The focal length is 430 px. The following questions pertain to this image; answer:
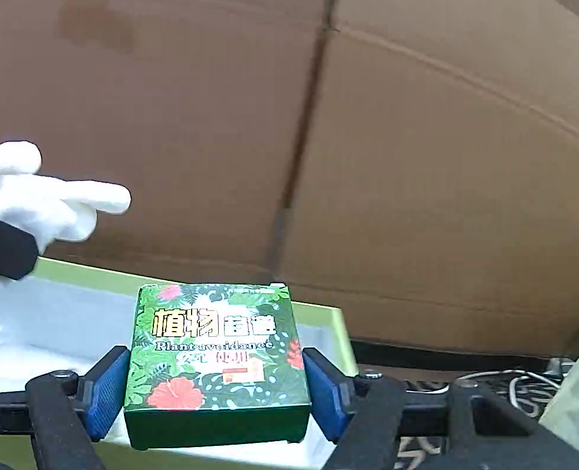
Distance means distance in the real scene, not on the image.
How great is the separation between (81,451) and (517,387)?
21.00 inches

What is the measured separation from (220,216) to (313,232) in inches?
3.19

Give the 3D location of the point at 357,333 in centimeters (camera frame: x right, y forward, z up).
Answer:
(7.0, 43.2, -9.8)

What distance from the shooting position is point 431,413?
0.084 metres

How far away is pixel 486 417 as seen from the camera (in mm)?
79

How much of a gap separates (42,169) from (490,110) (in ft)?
1.309

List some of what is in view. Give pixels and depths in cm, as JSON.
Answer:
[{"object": "tray", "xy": [328, 328], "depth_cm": 33.3}, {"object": "glove", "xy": [6, 198], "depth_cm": 14.3}, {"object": "green box", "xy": [216, 360], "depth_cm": 12.5}]

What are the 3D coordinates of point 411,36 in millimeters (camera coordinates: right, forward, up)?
(108, 335, 166)

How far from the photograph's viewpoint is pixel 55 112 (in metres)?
0.293

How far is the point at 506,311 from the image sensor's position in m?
0.471

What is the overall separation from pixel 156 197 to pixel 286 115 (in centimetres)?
12.3

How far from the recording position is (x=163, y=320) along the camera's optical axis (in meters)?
0.136

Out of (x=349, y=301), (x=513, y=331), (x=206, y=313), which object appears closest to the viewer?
(x=206, y=313)

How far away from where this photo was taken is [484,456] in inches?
2.33

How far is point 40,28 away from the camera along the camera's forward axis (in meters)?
0.265

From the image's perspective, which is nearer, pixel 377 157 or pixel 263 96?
pixel 263 96

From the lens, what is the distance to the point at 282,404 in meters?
0.114

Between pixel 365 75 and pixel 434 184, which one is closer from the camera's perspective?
pixel 365 75
